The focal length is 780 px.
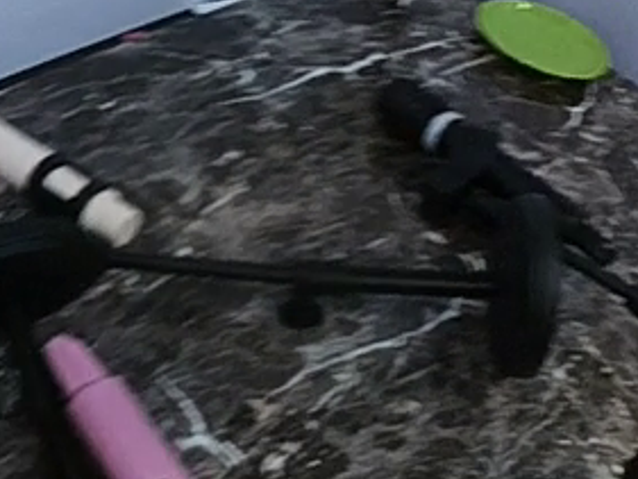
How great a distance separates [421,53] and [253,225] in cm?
30.9

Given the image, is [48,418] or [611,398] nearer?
[48,418]

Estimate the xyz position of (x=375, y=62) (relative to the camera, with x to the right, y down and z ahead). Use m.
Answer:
(0.055, -0.166, 0.722)

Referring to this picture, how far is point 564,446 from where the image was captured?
18.18 inches

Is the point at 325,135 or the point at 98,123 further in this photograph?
the point at 325,135

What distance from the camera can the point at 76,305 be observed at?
0.463 metres

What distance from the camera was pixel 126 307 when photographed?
46.9 centimetres

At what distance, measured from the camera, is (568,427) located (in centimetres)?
47.3

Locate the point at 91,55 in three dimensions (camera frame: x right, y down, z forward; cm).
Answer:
(-19.7, -15.9, 64.4)

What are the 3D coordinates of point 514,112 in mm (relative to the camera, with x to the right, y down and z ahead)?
(184, -116, 710)

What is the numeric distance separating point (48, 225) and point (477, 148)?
337 mm

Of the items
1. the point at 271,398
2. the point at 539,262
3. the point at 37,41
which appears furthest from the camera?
the point at 37,41

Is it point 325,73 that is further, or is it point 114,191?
point 325,73

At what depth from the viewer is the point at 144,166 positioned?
560 millimetres

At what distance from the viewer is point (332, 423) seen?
44.5cm

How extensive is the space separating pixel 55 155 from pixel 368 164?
246mm

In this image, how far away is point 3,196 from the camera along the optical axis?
0.508 meters

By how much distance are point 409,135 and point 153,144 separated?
20.5 centimetres

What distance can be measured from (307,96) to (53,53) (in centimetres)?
22.9

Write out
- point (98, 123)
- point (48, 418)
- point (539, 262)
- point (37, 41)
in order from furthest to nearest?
point (37, 41), point (98, 123), point (539, 262), point (48, 418)

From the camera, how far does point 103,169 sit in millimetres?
549

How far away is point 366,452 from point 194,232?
0.630 feet

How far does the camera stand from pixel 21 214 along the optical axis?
501 mm
